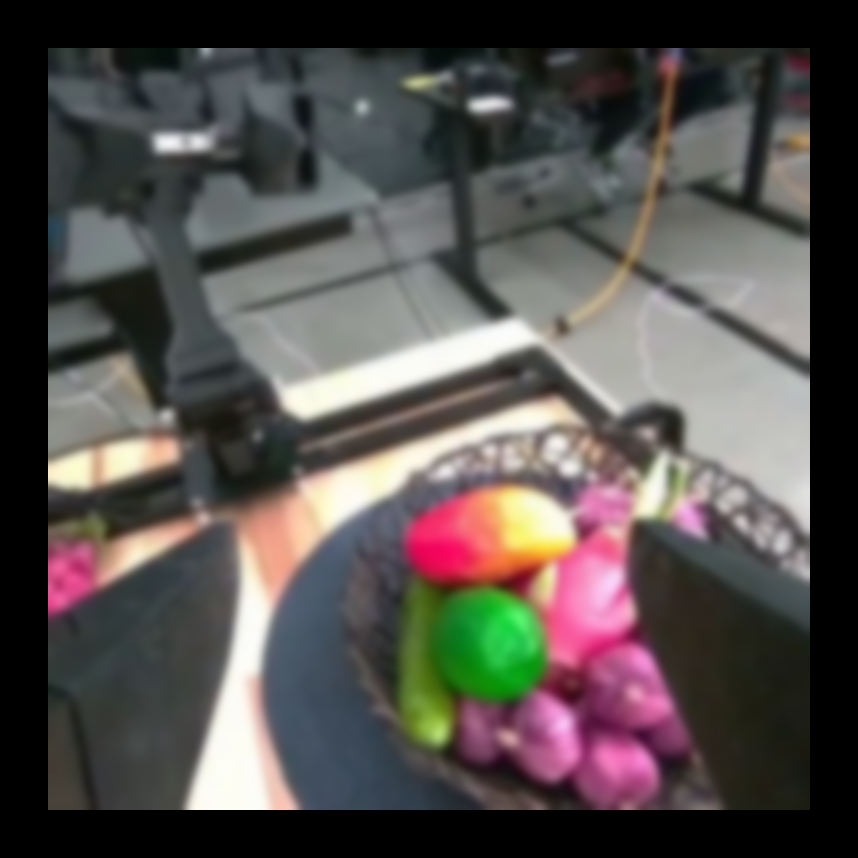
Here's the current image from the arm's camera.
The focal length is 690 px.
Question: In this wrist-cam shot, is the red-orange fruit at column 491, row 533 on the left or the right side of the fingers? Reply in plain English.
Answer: I'm going with right.

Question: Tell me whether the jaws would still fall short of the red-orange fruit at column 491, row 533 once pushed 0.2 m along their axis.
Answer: yes

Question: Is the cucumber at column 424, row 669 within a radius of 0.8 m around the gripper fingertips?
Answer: yes

